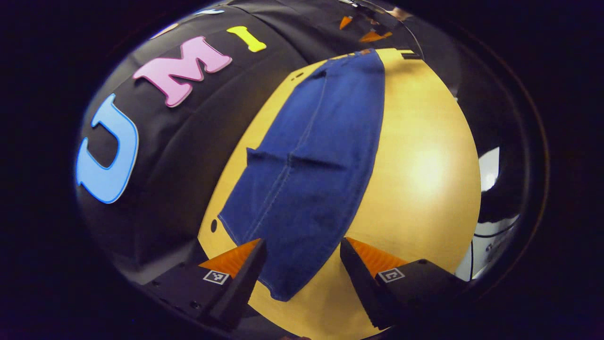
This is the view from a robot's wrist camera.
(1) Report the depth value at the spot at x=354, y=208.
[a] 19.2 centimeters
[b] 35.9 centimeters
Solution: a
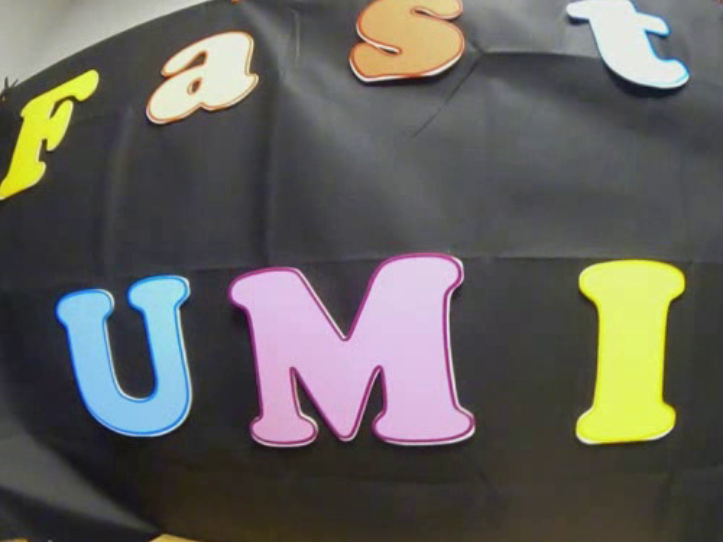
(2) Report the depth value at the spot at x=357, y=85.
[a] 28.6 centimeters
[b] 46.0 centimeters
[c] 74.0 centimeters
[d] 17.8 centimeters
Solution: c
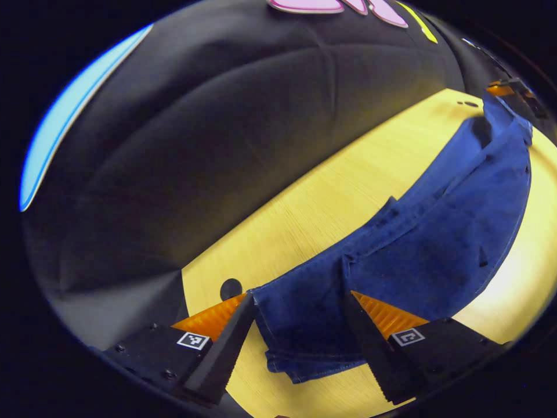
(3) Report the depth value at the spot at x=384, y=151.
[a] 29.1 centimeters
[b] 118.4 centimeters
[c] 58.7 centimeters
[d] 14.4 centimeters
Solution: a
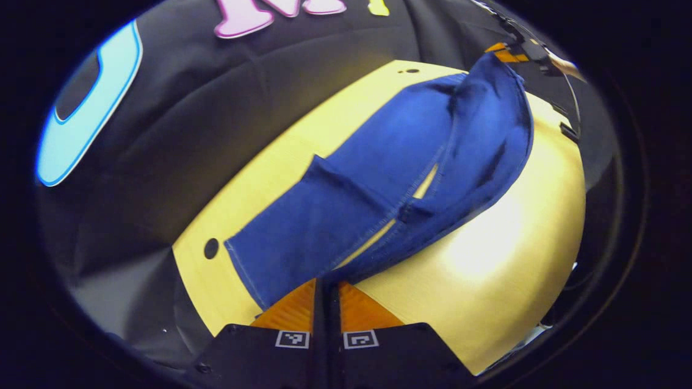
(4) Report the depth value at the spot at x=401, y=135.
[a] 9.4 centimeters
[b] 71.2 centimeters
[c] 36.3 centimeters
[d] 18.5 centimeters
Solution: c
